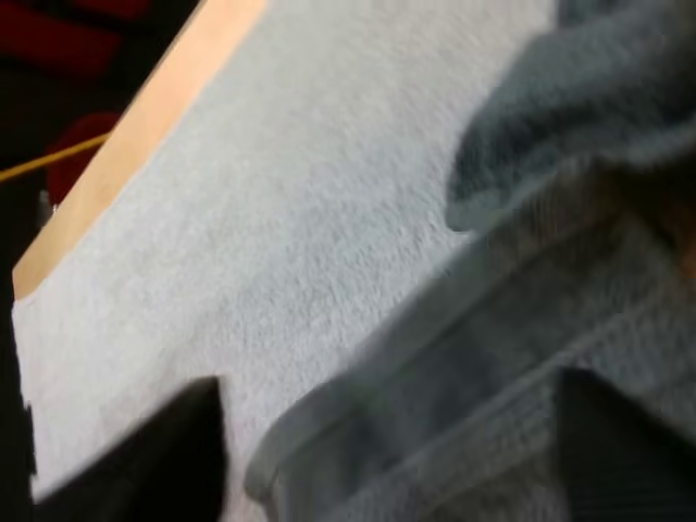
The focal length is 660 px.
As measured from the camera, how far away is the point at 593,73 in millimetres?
197

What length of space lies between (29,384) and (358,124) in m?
0.469

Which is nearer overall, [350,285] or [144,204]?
[350,285]

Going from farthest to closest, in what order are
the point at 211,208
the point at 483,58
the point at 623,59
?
the point at 211,208
the point at 483,58
the point at 623,59

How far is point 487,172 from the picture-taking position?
243 mm

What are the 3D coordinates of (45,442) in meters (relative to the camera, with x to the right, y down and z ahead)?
(-0.279, 0.154, 0.600)

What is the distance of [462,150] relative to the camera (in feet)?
0.839

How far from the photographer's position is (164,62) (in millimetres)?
482

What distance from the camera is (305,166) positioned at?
364mm

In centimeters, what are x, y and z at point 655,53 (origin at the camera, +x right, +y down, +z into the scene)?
(8.6, -6.2, 19.1)

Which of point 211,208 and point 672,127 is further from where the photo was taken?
point 211,208

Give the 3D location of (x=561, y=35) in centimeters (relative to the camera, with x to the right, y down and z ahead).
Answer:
(6.5, -7.4, 21.0)

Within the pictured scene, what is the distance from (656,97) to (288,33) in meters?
0.238

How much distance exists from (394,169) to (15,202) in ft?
2.777

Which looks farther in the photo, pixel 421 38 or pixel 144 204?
pixel 144 204

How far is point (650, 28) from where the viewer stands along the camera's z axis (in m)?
0.192

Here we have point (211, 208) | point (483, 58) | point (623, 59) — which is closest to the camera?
point (623, 59)

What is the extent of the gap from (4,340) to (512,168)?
0.632m

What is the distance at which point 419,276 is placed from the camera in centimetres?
30.1

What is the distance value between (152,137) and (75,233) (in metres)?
0.152

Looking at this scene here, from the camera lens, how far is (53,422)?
0.589 metres

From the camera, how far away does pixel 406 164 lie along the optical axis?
31.1 centimetres

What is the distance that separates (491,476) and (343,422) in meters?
0.090
